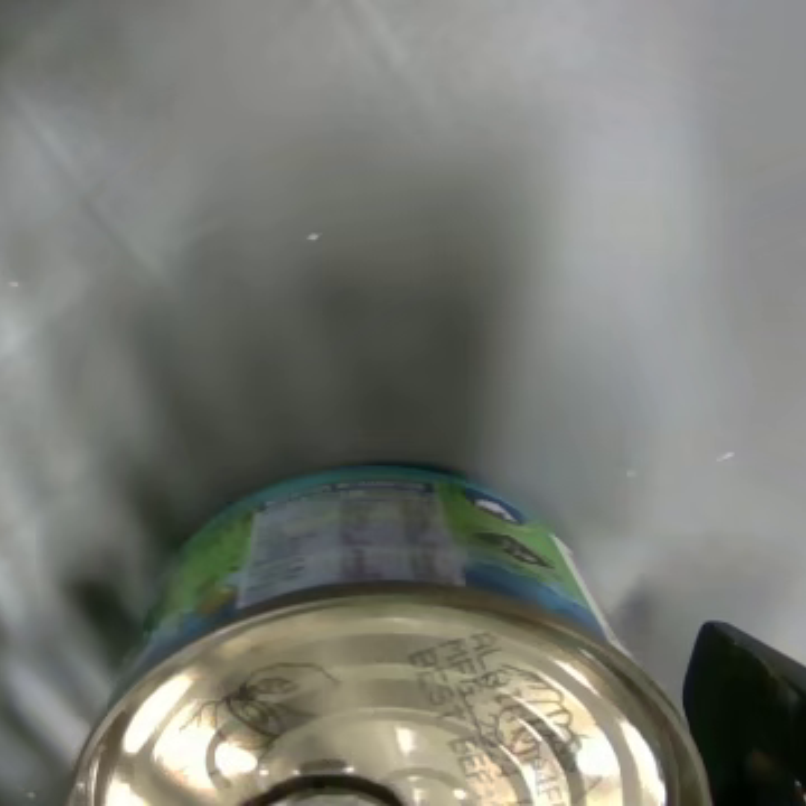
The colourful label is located 2.0 centimeters from the end effector's fingertips.
